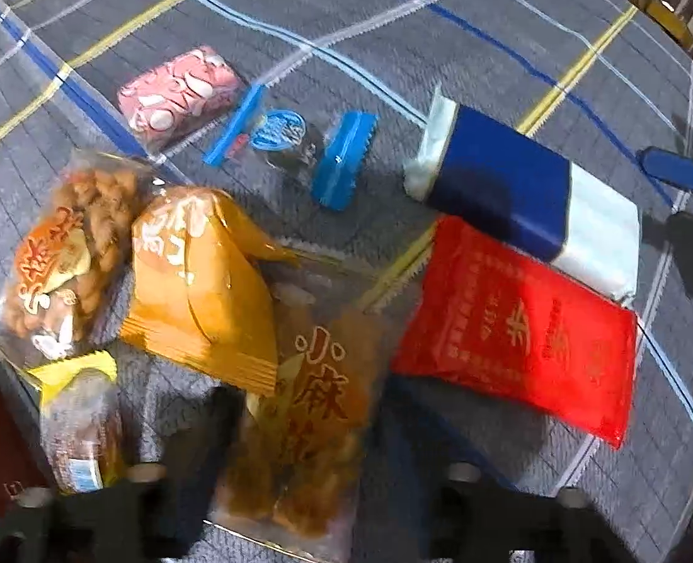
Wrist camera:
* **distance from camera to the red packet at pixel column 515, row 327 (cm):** 12.8
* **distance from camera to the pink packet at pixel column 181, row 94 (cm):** 13.4
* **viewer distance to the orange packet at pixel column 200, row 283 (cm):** 9.8
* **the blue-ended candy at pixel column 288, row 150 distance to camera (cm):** 13.5
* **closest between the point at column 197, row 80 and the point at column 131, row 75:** point at column 197, row 80
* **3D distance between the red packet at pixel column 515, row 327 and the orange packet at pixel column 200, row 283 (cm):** 10.4
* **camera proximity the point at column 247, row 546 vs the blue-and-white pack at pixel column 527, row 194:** point at column 247, row 546
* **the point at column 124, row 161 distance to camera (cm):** 13.7
